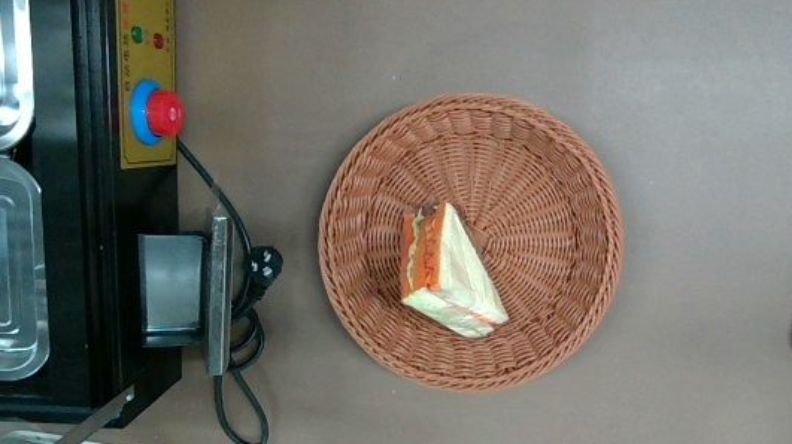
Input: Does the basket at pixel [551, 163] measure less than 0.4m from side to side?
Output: Yes.
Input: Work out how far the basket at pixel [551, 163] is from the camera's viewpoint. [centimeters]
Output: Somewhere near 57.9cm.
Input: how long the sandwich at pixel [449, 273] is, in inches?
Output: 5.4in end to end.
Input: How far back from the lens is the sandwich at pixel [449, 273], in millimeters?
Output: Depth: 498mm.
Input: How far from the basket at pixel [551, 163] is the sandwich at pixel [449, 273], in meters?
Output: It comes to 0.164m.
